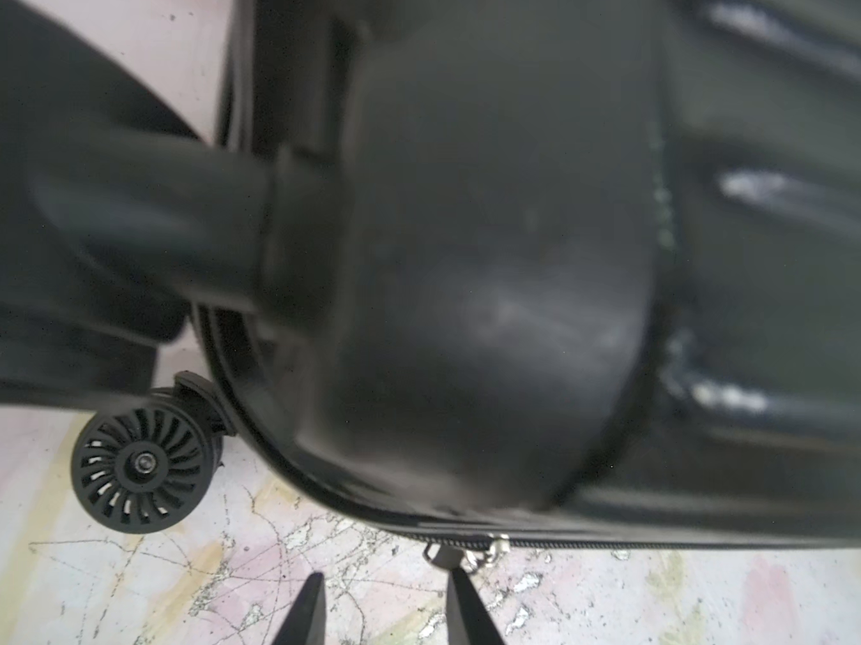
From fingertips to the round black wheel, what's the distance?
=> about 0.123 m
